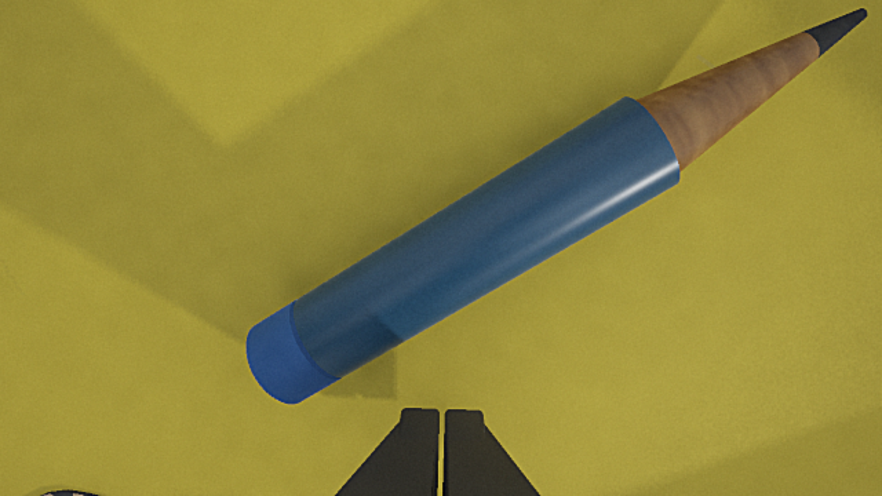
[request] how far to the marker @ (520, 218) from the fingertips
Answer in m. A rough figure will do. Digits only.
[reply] 0.05
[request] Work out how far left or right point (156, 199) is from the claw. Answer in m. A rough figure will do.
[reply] 0.06 to the left
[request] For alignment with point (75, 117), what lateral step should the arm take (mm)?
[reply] 74 to the left
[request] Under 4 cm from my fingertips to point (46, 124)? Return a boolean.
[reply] false
